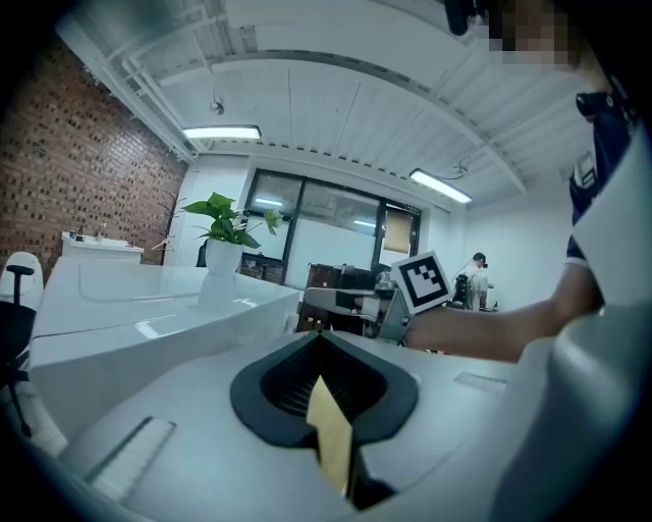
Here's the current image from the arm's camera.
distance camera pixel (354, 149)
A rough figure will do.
209 cm

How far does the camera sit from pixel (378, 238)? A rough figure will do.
282 cm

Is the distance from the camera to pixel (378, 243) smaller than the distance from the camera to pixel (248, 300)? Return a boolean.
false

